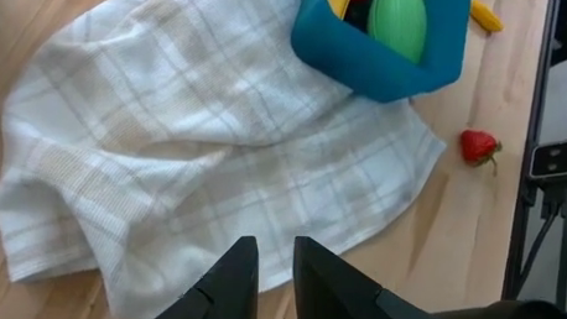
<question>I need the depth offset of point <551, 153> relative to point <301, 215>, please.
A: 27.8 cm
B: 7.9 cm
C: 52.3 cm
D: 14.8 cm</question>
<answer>D</answer>
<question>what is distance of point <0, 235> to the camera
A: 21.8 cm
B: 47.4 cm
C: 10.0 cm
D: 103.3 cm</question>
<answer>A</answer>
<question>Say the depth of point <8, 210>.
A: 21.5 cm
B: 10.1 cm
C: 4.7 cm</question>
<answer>A</answer>
